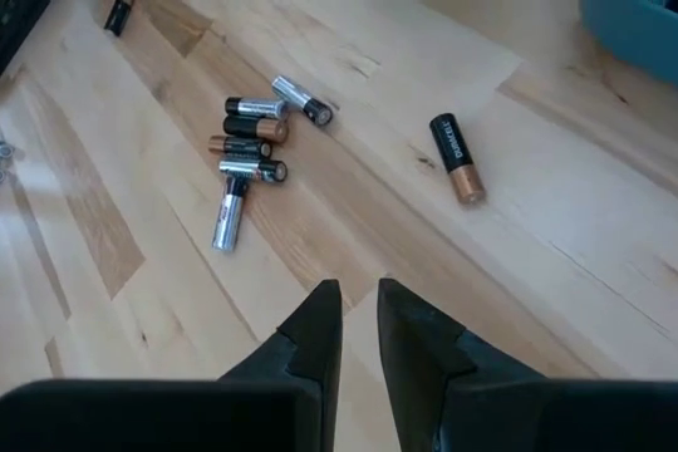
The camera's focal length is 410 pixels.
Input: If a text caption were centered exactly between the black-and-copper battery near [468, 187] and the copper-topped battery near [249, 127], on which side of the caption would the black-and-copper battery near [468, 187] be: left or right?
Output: right
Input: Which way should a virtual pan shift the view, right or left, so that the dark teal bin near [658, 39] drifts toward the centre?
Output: right
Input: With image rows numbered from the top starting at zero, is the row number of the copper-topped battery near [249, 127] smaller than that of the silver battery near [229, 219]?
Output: yes
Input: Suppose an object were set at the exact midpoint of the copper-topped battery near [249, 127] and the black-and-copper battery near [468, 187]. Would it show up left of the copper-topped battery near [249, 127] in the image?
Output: no
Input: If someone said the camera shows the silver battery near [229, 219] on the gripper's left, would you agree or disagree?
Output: agree
